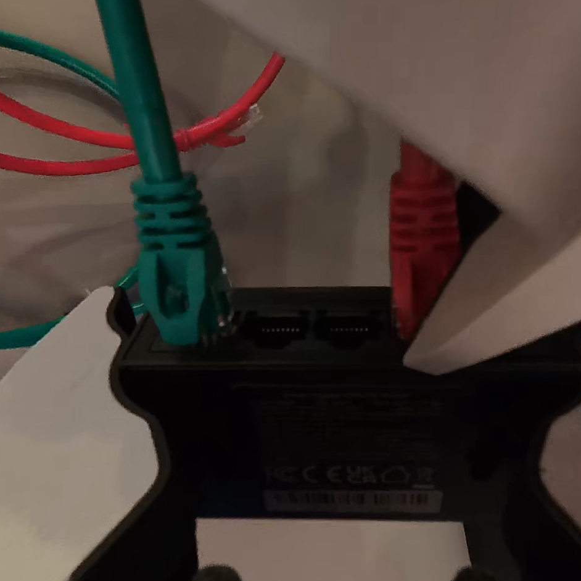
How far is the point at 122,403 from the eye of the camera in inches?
3.45

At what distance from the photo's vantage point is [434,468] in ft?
0.315

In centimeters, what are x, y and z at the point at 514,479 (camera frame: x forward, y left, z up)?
(9.4, -4.6, -3.9)

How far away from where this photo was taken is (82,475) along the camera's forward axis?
0.245ft

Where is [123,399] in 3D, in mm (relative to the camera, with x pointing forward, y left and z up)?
(89, 28, -19)

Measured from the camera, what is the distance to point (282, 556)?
28.6cm

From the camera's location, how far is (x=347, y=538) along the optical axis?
300 millimetres

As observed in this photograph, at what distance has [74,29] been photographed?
0.809 ft

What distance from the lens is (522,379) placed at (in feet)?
0.276

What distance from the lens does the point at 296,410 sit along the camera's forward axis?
9.3 centimetres

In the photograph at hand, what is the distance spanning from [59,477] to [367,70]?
0.225 ft

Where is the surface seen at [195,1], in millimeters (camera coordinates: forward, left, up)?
(264, 45, 143)

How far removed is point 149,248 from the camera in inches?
3.45
